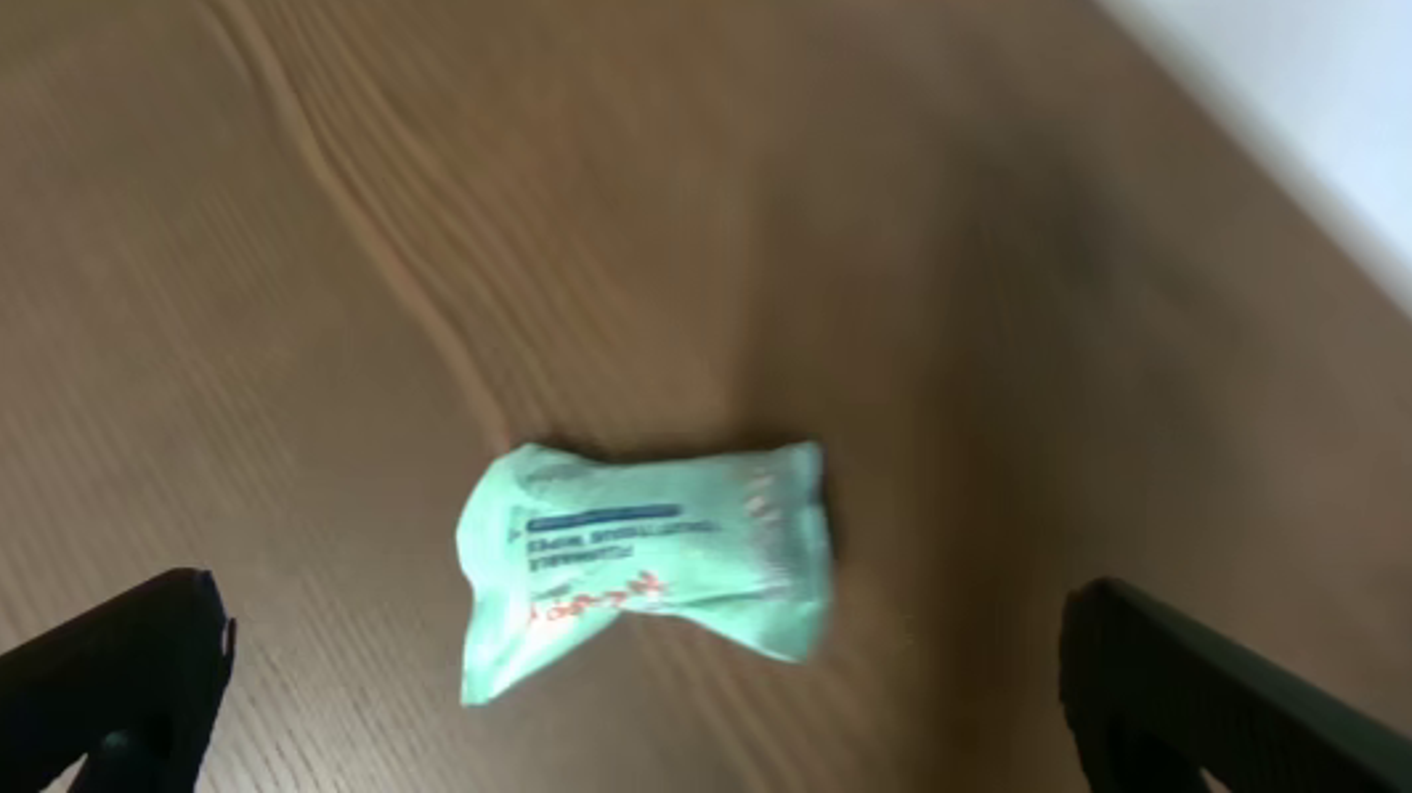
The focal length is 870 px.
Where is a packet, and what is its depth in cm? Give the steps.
Location: (686, 539)
Edge pixels: (469, 576), (830, 564)
Apparent span = √((830 - 469)² + (576 - 564)²) = 361 px
True span ≈ 11.7 cm
Distance from the camera = focal length · true span / apparent span = 870 · 11.7 / 361 = 28.2 cm
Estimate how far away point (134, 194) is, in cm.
33.6
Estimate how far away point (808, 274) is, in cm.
34.3
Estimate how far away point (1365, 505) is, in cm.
32.9
